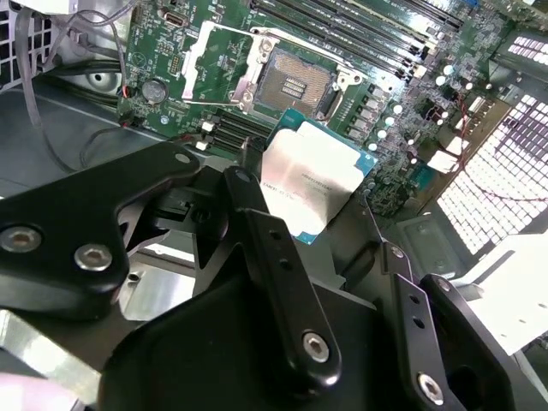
### is the camera less than 600mm away from the cpu cover @ (210, 59)
Reply YES or NO.
YES.

### Camera-to-point at (254, 154) range in millimeters? Roughly is fine. Use a full sentence.
The point at (254, 154) sits 137mm from the camera.

### Verify: the point at (431, 239) has smaller depth from the camera than the point at (95, 312). Reply YES or NO.
NO.

### At what distance from the camera does the point at (193, 205) appear in millimeters? Roughly is fine. Use a full sentence.
From the viewpoint of this photo, the point at (193, 205) is 108mm away.

